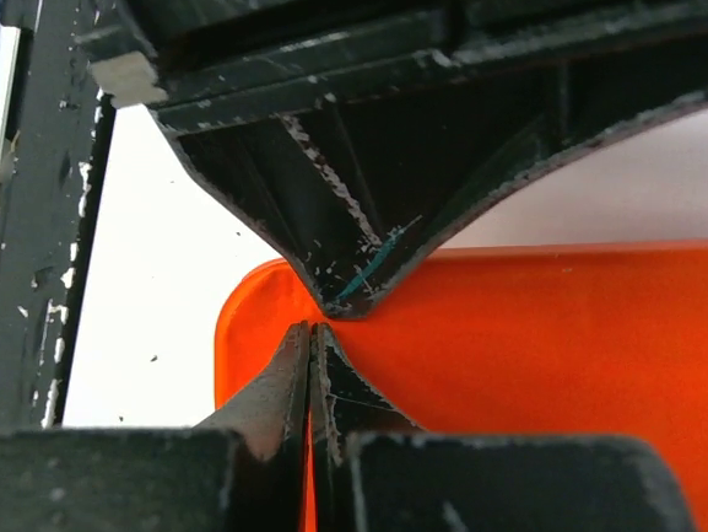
Q1. Does the spot at 288,284 lie farther from the camera than the spot at 258,187? Yes or no?
A1. yes

Q2. Could you check which is nearer to the camera, the spot at 259,50 or the spot at 108,307?
A2. It's the spot at 259,50.

Q3. how about the spot at 503,256, is it farther than 4 inches from the camera
Yes or no?
A3. yes

